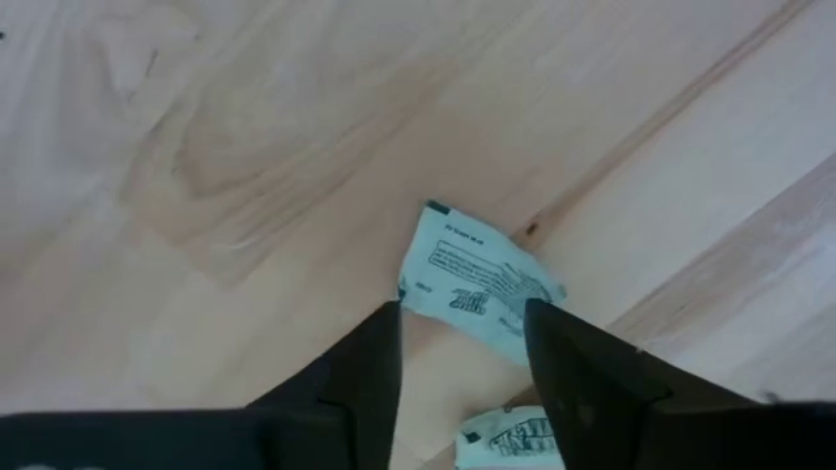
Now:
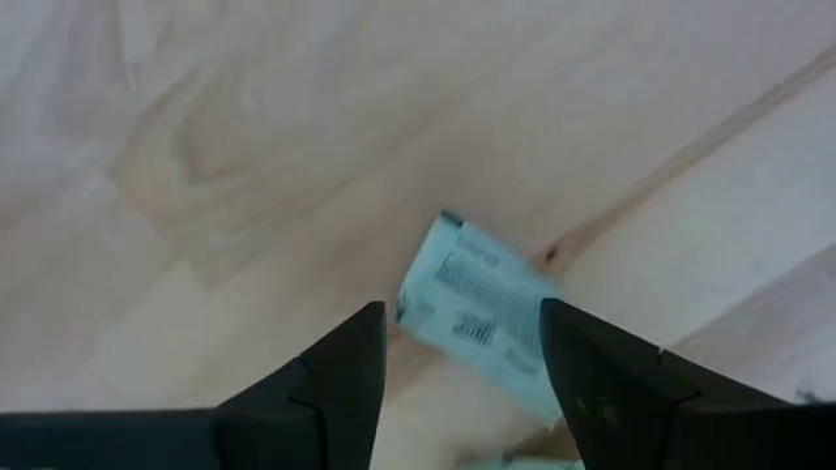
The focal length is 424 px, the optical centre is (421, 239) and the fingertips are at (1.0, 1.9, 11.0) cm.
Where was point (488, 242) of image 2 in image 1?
[473, 225]
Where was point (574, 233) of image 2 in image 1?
[550, 206]
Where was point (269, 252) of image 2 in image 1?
[276, 252]
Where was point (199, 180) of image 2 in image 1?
[202, 195]
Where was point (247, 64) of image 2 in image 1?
[234, 82]
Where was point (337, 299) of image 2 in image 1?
[343, 287]
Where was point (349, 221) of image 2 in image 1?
[345, 217]
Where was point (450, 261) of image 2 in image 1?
[441, 246]
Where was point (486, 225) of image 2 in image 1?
[470, 208]
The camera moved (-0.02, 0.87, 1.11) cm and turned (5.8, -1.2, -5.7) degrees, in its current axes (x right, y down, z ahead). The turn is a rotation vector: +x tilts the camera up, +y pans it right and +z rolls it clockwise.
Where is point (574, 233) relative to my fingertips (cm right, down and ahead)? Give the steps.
Same point in image 1: (550, 206)
Lens distortion: small
With the camera's turn undone = (550, 206) rotated by (-5.8, 1.2, 5.7) degrees = (560, 262)
Disparity in y = 262 − 233 = 29 px
Pixels from centre = 262 − 239 = 23 px
Depth = (focal length × move down − pixels from centre × move ahead) ÷ disparity = (424 × 0.87 − 23 × 1.11) ÷ 29 = (368.88 − 25.53) ÷ 29 = 343.35 ÷ 29 = 11.8 cm
Right of the camera = (x − centre x) × depth ÷ focal length = (574 − 421) × 11.8 ÷ 424 = 4.3 cm
Down from the camera = (y − centre y) × depth ÷ focal length = (233 − 239) × 11.8 ÷ 424 = -0.2 cm
From the fingertips = (right, down, depth) − fingertips = (4.3, -0.2, 11.8) − (1.0, 1.9, 11.0) = (3.3, -2.1, 0.8) cm
If I closed now, would that point be between the fingertips? no
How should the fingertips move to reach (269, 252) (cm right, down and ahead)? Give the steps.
Same point in image 1: (276, 252)
Lens distortion: small
With the camera's turn undone = (276, 252) rotated by (-5.8, 1.2, 5.7) degrees = (282, 281)
Disparity in y = 281 − 252 = 29 px
Pixels from centre = 281 − 239 = 42 px
Depth = (focal length × move down − pixels from centre × move ahead) ÷ disparity = (424 × 0.87 − 42 × 1.11) ÷ 29 = (368.88 − 46.62) ÷ 29 = 322.26 ÷ 29 = 11.1 cm
Right of the camera = (x − centre x) × depth ÷ focal length = (269 − 421) × 11.1 ÷ 424 = -4.0 cm
Down from the camera = (y − centre y) × depth ÷ focal length = (252 − 239) × 11.1 ÷ 424 = 0.3 cm
From the fingertips = (right, down, depth) − fingertips = (-4.0, 0.3, 11.1) − (1.0, 1.9, 11.0) = (-5.0, -1.6, 0.1) cm
If I closed now, would that point be between the fingertips? maybe
